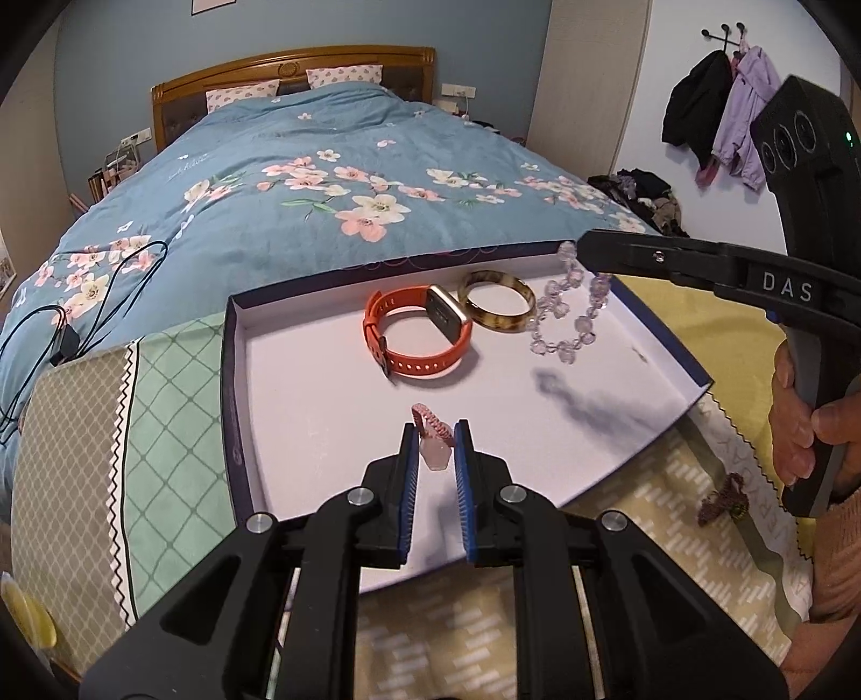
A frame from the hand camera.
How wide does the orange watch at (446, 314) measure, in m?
0.065 m.
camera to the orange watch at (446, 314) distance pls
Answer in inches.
8.4 in.
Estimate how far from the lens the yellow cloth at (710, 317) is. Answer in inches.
11.4 in.
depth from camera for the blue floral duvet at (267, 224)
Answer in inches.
15.6 in.
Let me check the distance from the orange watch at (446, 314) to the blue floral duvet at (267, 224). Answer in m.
0.335 m.
